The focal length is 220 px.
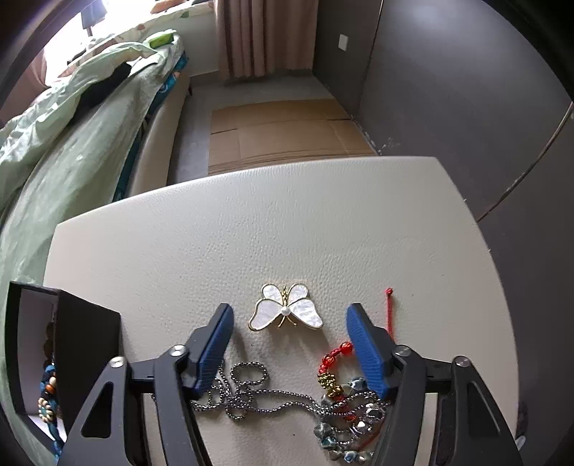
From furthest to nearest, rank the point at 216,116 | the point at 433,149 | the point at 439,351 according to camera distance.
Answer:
the point at 216,116
the point at 433,149
the point at 439,351

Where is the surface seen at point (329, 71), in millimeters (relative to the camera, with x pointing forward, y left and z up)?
(948, -234, 1021)

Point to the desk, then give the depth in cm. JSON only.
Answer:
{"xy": [251, 229], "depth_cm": 14.6}

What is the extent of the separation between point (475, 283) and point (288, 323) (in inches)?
5.93

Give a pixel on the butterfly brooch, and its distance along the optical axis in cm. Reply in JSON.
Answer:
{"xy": [286, 313], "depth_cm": 12.1}

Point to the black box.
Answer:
[86,341]

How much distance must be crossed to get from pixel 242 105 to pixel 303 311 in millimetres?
1180

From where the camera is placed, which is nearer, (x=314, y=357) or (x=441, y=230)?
(x=314, y=357)

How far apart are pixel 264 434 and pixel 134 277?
134 mm

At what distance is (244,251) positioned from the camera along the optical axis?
0.14m

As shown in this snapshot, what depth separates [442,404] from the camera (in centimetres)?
5.0

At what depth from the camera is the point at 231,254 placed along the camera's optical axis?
0.455 feet

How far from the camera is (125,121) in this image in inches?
12.67

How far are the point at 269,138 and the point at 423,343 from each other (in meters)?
0.90

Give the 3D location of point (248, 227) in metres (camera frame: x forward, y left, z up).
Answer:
(0.147, 0.027, 0.015)

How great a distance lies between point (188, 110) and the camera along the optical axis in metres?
0.96

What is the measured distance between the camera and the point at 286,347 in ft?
0.38

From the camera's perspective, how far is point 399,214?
154 mm

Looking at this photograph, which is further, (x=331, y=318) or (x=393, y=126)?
(x=393, y=126)

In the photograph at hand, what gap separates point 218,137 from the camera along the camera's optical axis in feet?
2.77
